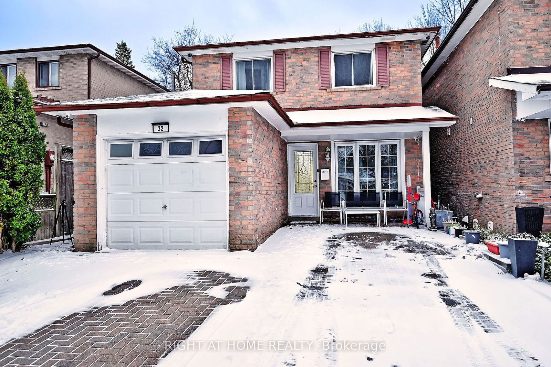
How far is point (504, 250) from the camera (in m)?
4.621
